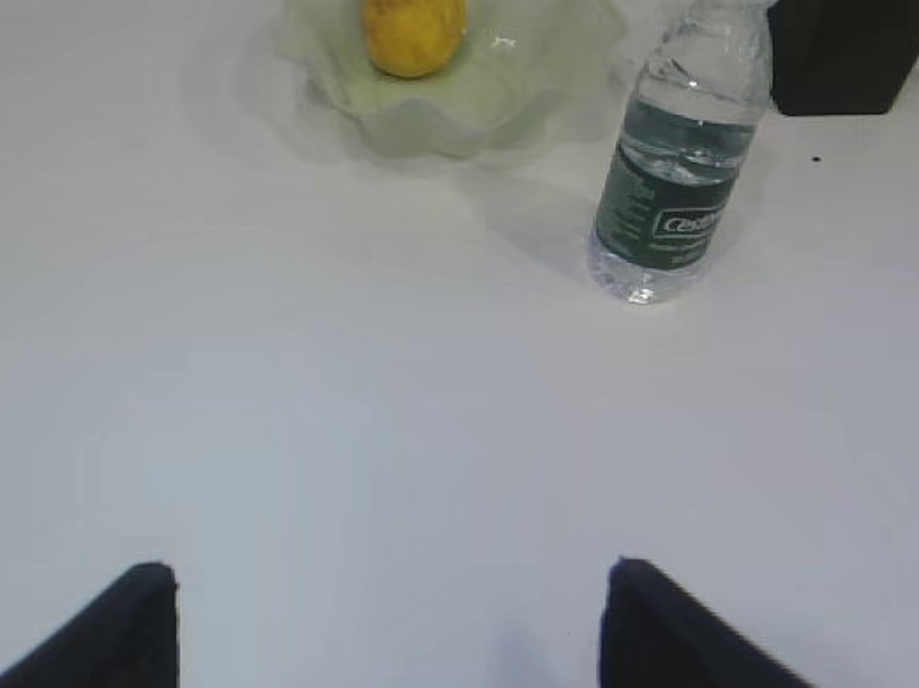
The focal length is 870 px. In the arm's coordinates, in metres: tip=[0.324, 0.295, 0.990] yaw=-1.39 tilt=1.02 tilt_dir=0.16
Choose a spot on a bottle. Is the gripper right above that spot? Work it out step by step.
Bottle: pixel (699, 97)
Going straight down, the gripper lands: below the picture
Error right in the picture ≈ 0.140 m
Error up in the picture ≈ 0.284 m
Picture right, in the arm's axes = (cos(yaw), sin(yaw)) = (cos(-1.39), sin(-1.39)) = (0.180, -0.984)
Picture up, in the arm's axes = (-sin(yaw), cos(yaw)) = (0.984, 0.180)
Move = error right * picture right + error up * picture up = 0.140 * (0.180, -0.984) + 0.284 * (0.984, 0.180) = (0.305, -0.087) m
Goal = tip + move = (0.324, 0.295) + (0.305, -0.087) = (0.629, 0.208) m
Length of the move = sqrt(0.305^2 + (-0.087)^2) = 0.317 m
Lined up (within 0.02 m)? 0.317 >= 0.02, so no
